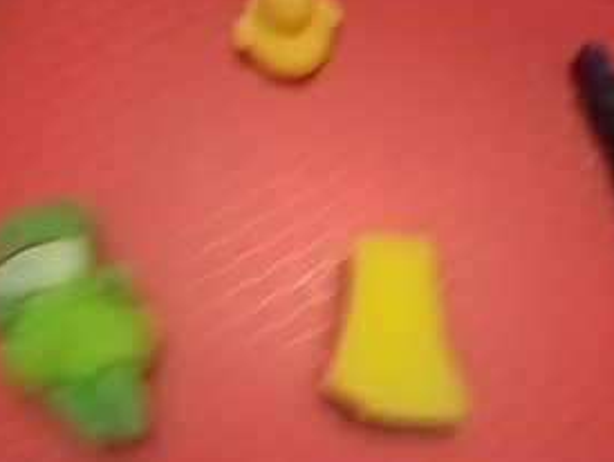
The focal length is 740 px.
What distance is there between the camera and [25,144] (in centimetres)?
27.5

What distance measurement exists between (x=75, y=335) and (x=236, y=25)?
0.429ft

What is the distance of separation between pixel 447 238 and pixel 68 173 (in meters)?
0.142

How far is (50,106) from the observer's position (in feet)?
0.913

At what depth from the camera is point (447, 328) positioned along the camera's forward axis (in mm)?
271

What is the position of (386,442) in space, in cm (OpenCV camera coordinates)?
(2.9, 7.7, 26.4)

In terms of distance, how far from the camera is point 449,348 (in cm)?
27.0

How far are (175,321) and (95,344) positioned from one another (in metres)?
0.032

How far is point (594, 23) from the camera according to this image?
0.307 metres

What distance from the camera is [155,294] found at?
0.269 m

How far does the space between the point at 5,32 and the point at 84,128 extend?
48 mm

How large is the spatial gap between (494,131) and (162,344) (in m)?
0.151

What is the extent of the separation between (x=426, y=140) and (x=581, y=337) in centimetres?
9.7

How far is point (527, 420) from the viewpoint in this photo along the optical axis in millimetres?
267

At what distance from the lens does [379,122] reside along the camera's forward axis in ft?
0.947

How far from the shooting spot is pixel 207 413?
0.854 ft

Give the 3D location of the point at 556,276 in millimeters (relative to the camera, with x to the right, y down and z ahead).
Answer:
(96, 17, 281)

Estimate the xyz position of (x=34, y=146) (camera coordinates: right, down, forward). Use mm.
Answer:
(-99, -31, 275)
